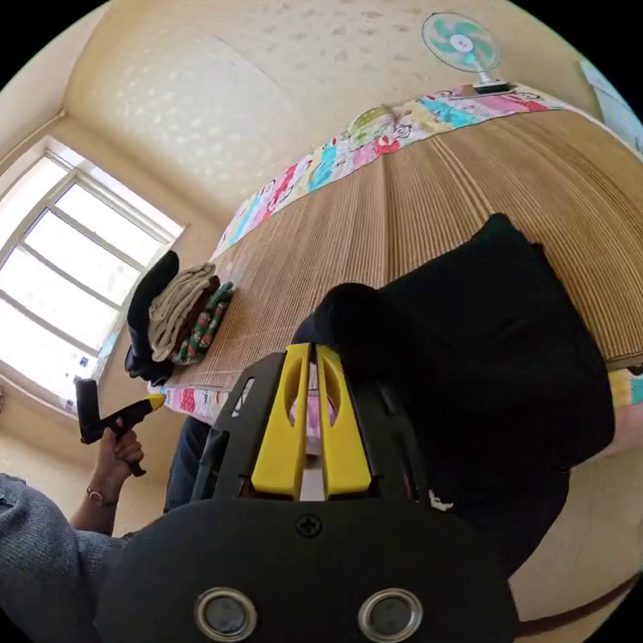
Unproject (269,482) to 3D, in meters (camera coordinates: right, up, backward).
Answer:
(-0.015, -0.046, -0.053)

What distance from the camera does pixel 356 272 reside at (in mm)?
473

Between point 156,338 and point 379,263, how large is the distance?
0.750m

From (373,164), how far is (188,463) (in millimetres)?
1124

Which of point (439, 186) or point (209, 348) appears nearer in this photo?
point (439, 186)

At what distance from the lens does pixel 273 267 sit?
0.738 m

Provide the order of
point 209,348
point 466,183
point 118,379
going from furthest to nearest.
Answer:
point 118,379 → point 209,348 → point 466,183

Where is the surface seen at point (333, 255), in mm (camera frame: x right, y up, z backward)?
(30, 164, -559)

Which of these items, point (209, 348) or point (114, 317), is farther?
point (114, 317)

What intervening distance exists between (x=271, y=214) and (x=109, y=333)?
1611 millimetres

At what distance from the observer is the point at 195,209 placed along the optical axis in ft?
6.245

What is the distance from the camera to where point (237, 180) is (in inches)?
65.74

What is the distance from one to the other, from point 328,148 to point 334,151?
144mm

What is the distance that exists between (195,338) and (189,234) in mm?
1652

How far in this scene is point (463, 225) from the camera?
359 millimetres

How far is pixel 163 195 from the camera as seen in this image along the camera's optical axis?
65.99 inches

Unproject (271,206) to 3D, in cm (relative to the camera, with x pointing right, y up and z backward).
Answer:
(-26.9, 65.0, -118.3)

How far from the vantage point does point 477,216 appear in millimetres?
349

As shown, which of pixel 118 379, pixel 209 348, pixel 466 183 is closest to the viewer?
pixel 466 183

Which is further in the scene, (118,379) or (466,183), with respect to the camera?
(118,379)

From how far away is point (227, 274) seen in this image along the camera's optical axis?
1020 mm

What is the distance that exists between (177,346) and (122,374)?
1225mm

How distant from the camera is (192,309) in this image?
75.3 cm
